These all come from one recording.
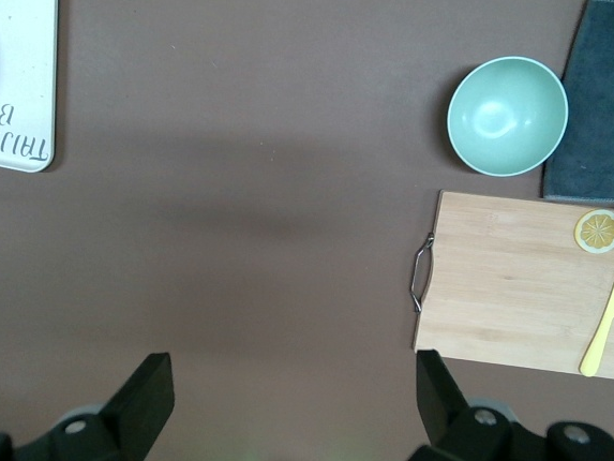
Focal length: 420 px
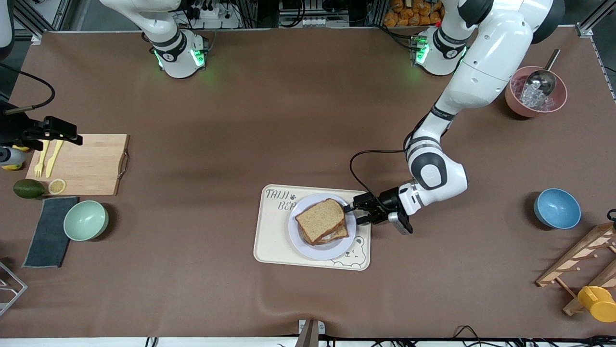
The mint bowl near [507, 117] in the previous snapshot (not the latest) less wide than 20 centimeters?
Yes.
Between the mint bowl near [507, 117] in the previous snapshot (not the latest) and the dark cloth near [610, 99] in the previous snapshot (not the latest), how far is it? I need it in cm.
12.5
